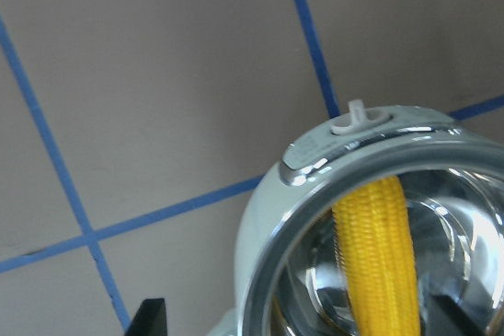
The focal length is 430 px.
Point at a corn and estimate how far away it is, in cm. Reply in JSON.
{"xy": [374, 243], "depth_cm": 29.1}
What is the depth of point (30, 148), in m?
0.362
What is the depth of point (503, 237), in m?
0.314
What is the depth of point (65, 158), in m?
0.365
